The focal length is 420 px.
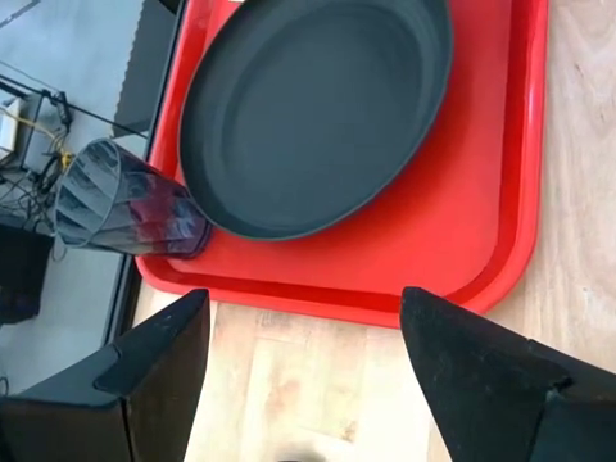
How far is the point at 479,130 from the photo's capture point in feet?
0.921

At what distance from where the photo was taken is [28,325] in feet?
7.330

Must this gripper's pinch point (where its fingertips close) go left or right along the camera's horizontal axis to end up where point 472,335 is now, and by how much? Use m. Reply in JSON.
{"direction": "right", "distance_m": 0.029}

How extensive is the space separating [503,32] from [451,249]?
15.2cm

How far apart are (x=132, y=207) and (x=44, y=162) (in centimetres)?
274.2

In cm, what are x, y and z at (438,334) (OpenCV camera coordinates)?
(2.8, 2.2, 9.1)

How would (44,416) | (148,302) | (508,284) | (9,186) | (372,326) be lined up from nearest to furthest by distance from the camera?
(44,416), (508,284), (372,326), (148,302), (9,186)

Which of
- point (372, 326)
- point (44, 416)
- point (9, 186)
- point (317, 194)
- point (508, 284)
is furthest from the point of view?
point (9, 186)

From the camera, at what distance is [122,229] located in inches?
12.17

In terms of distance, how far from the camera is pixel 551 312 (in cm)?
23.6

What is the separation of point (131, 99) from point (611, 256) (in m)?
2.382

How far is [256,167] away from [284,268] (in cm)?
9.5

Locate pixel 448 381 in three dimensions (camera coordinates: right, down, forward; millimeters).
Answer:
(29, 31, 88)

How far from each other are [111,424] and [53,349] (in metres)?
2.451

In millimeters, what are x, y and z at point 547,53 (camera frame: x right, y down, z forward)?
(150, -112, 273)

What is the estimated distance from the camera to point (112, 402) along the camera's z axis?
0.172 ft

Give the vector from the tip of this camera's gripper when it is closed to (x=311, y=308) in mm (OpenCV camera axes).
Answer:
(0, 34, 179)

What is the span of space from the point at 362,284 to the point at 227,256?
0.433ft

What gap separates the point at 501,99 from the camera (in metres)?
0.279

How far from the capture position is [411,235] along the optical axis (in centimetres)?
28.5

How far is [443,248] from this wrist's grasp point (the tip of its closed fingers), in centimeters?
18.4

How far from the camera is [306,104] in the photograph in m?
0.355

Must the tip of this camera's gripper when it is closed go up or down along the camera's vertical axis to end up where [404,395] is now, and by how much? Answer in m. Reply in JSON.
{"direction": "down", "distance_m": 0.083}

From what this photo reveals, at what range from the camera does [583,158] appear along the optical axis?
248 millimetres

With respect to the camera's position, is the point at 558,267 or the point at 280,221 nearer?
the point at 558,267

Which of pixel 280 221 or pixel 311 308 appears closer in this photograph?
pixel 311 308

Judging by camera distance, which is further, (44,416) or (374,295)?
(374,295)
